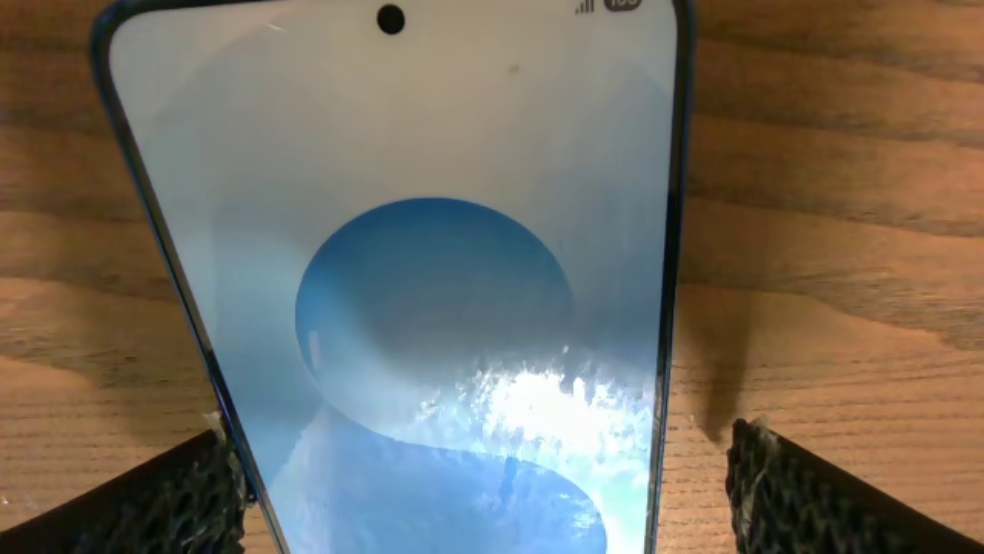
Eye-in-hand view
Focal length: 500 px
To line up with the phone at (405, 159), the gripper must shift left.
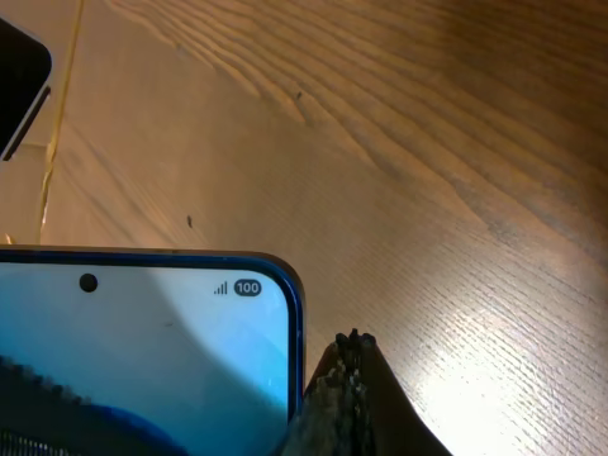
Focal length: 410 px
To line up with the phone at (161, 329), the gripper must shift left.
